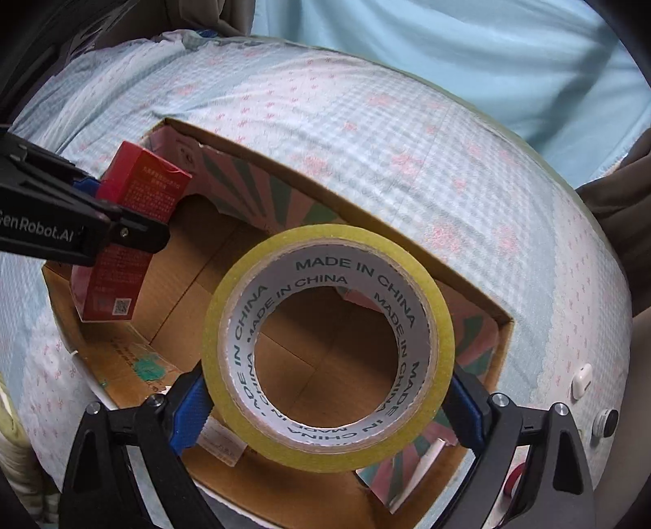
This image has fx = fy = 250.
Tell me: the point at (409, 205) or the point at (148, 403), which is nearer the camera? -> the point at (148, 403)
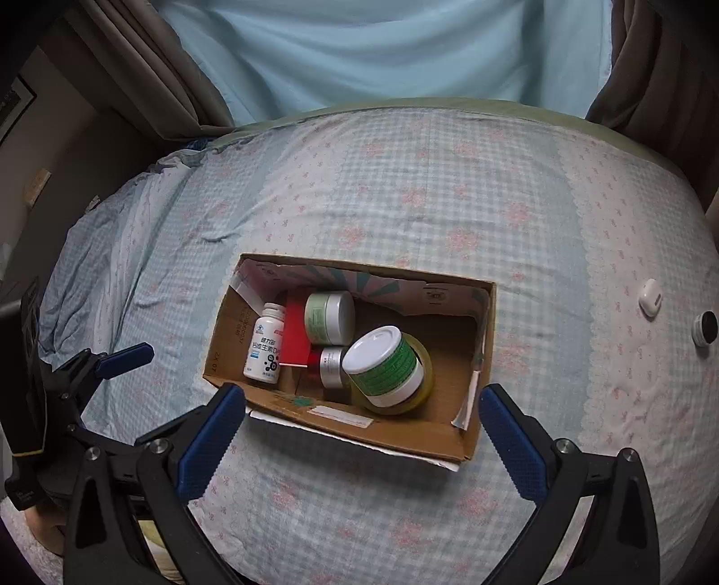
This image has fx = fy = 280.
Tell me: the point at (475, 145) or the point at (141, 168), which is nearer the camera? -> the point at (475, 145)
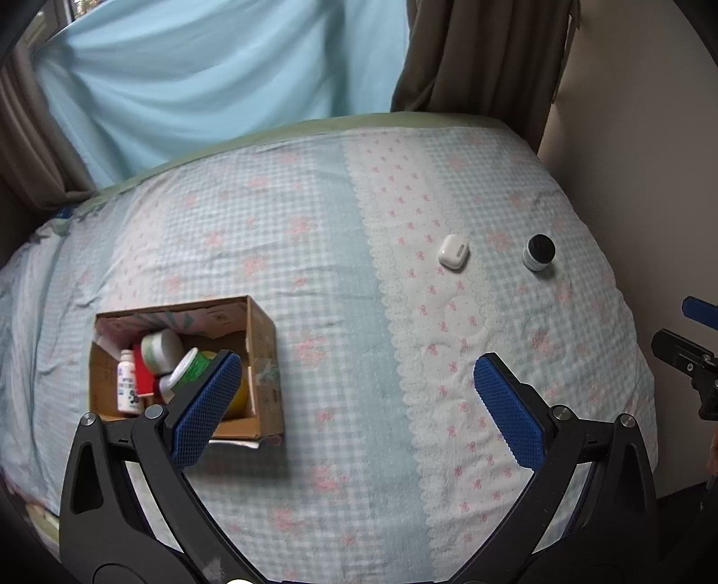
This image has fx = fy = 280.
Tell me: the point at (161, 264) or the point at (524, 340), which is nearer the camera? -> the point at (524, 340)
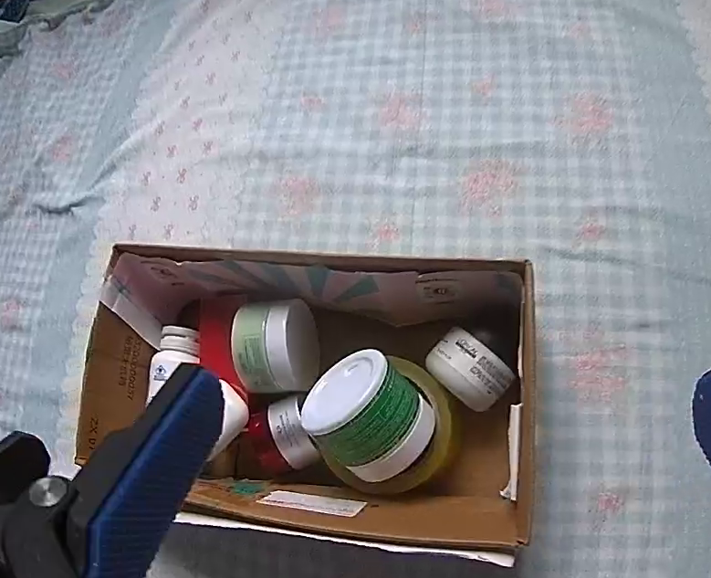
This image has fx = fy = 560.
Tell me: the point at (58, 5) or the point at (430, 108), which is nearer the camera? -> the point at (430, 108)
